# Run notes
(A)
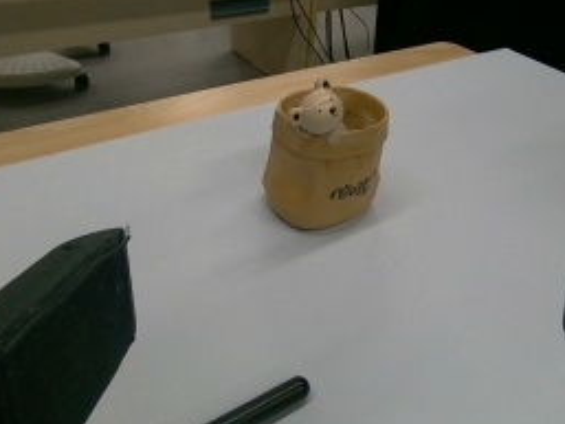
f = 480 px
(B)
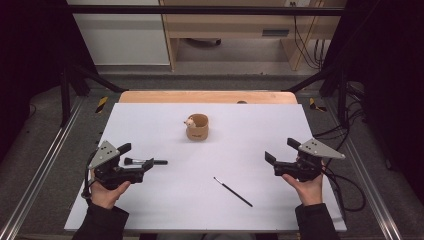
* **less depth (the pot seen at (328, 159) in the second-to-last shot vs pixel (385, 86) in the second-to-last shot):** The pot seen at (328, 159) in the second-to-last shot
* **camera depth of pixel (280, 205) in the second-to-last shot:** 33.4 cm
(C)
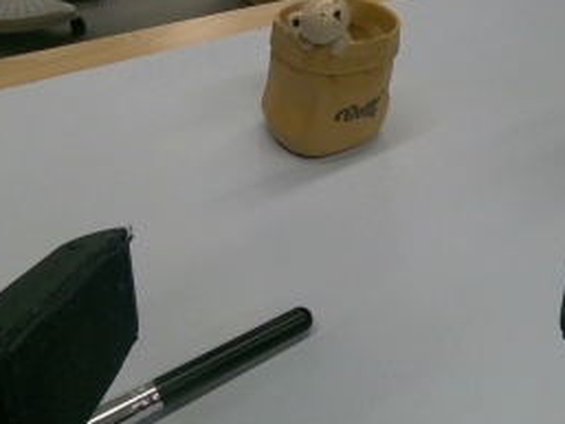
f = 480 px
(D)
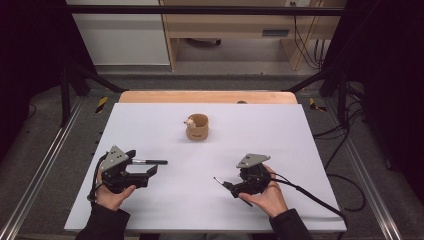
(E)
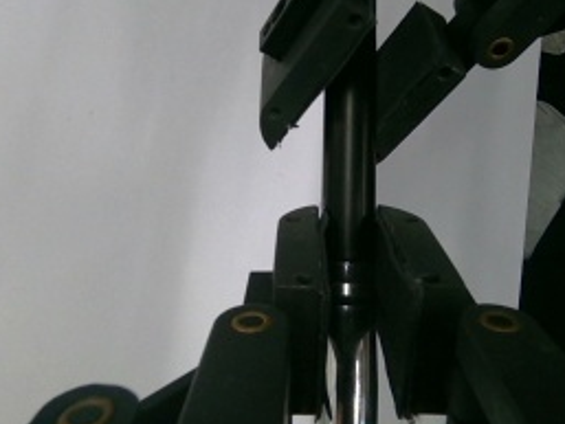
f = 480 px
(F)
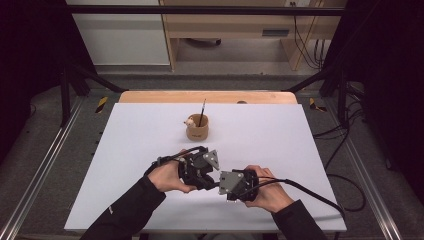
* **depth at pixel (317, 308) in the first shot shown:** 28.6 cm
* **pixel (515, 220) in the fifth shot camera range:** 20.9 cm
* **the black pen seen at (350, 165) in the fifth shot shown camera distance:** 9.0 cm
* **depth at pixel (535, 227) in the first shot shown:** 35.4 cm
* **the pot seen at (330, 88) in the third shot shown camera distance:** 27.8 cm
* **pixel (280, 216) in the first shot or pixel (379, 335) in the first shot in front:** Pixel (379, 335) in the first shot
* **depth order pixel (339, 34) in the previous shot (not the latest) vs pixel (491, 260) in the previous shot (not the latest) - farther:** Pixel (491, 260) in the previous shot (not the latest)
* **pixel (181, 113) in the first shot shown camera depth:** 51.2 cm
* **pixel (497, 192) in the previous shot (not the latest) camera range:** 21.1 cm
